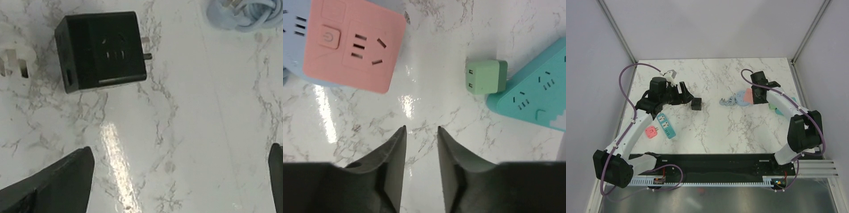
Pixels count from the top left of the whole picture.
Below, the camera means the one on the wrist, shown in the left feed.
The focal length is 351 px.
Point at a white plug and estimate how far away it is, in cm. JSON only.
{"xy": [10, 64], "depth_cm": 27.8}
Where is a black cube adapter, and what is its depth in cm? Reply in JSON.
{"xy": [100, 50], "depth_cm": 27.8}
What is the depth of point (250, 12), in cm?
40.4
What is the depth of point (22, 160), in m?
0.303
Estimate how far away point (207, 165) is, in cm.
39.4
